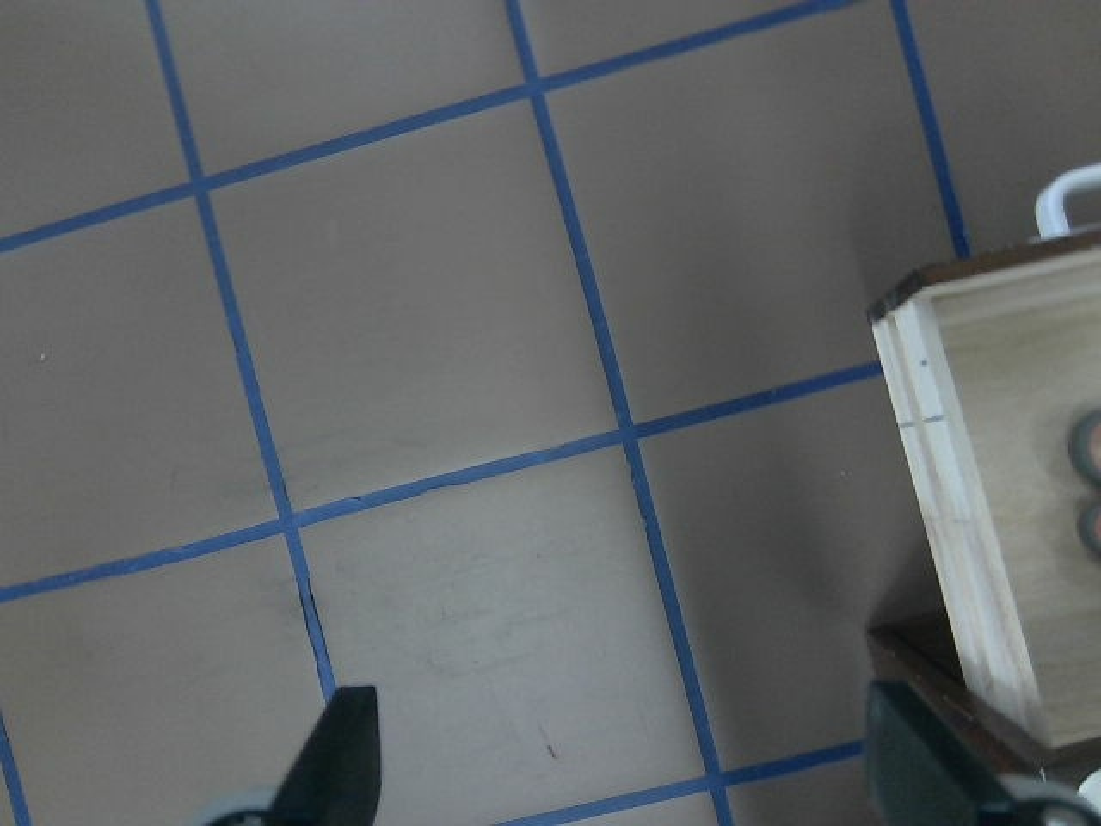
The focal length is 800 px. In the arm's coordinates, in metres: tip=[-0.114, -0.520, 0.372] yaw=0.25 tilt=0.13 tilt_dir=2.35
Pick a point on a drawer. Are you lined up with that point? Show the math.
Drawer: at (964, 515)
Where the gripper would land: (610, 502)
Error right in the picture ≈ 0.164 m
Error up in the picture ≈ 0.010 m
Picture right, in the arm's axes = (cos(yaw), sin(yaw)) = (cos(0.25), sin(0.25)) = (0.969, 0.247)
Picture up, in the arm's axes = (-sin(yaw), cos(yaw)) = (-0.247, 0.969)
Move = error right × picture right + error up × picture up = 0.164 × (0.969, 0.247) + 0.010 × (-0.247, 0.969) = (0.156, 0.050) m
Goal = tip + move = (-0.114, -0.520) + (0.156, 0.050) = (0.042, -0.470) m
Distance to move = √(0.156² + 0.050²) = 0.164 m
Lined up (within 0.02 m)? 0.164 ≥ 0.02, so no
